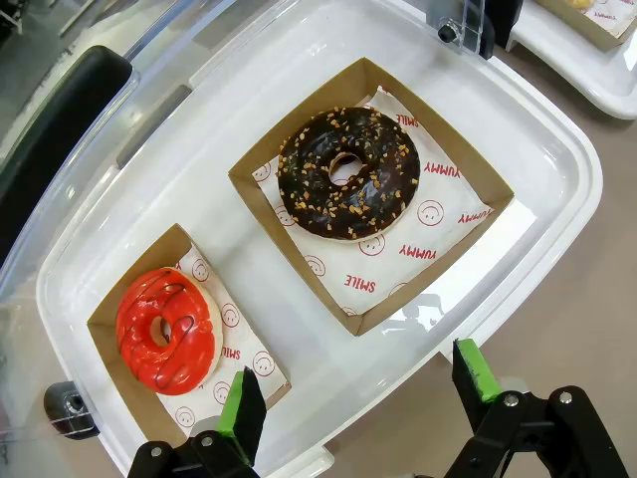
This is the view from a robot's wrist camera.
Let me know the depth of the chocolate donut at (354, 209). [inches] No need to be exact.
Approximately 8 inches
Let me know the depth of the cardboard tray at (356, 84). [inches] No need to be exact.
Approximately 9 inches
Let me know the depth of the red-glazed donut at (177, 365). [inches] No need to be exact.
Approximately 9 inches
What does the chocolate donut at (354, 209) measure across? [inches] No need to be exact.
Approximately 4 inches
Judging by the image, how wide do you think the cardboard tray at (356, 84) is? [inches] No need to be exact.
Approximately 6 inches
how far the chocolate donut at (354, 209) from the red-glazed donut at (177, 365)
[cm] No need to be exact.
Approximately 16 centimetres
